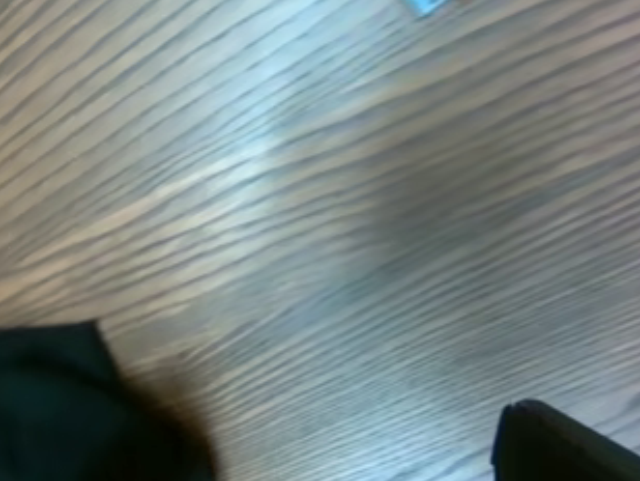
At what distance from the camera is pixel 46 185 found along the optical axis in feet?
0.981

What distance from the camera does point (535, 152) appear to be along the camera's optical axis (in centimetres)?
28.3

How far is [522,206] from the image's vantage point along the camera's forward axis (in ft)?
0.947

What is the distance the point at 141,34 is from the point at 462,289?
0.175 m

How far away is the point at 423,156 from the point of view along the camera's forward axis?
286 mm

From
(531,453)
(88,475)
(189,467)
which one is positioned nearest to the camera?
(531,453)

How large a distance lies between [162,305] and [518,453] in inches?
9.26

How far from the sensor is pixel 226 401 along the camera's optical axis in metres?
0.319

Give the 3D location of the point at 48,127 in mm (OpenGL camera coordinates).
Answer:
(-125, 52, -292)

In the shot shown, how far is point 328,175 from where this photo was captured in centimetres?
29.0

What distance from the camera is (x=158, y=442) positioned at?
0.997ft

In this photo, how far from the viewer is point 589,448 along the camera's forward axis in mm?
83

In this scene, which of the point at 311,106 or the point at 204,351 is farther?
the point at 204,351

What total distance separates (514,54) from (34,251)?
0.229 metres

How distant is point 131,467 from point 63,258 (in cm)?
10.0

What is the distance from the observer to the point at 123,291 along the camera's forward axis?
1.014ft

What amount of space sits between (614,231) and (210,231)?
0.164 m

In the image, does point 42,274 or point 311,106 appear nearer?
point 311,106

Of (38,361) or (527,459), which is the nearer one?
(527,459)

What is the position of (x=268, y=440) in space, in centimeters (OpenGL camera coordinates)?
(-2.6, -9.3, -32.3)

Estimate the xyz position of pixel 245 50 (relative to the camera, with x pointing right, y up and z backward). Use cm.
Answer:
(-3.2, 8.0, -27.9)

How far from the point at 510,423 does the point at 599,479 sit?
0.021m

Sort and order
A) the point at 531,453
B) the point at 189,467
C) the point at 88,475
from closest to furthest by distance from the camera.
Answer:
the point at 531,453
the point at 88,475
the point at 189,467
